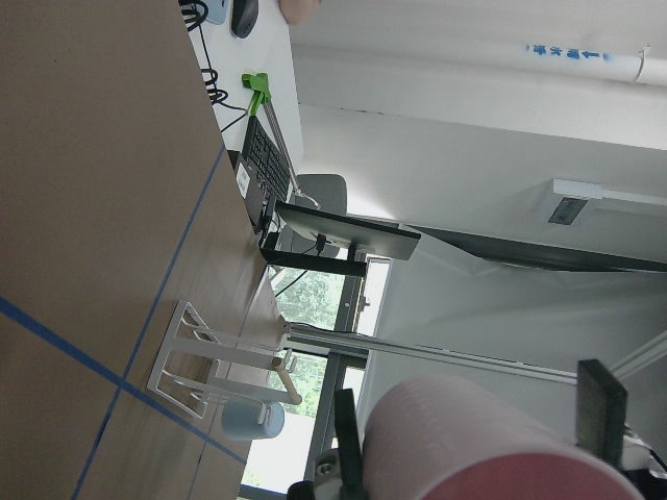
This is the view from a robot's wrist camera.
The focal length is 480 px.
**Identify whichever of the spot at pixel (9, 401) and the spot at pixel (601, 210) lies farther from the camera.**
the spot at pixel (601, 210)

**Identify whichever of the spot at pixel (238, 128) and the spot at pixel (129, 317) lies farther from the camera.**
the spot at pixel (238, 128)

**Identify whichever of the spot at pixel (562, 200) and the spot at pixel (413, 381) lies farther from the camera.**
the spot at pixel (562, 200)

**Work out how far the spot at pixel (18, 281) is from the camera's viewpoint. [millimetres]**
around 399mm

**Checking: how far is the spot at pixel (562, 200) from the spot at pixel (601, 210) in millimetres?**
around 310mm

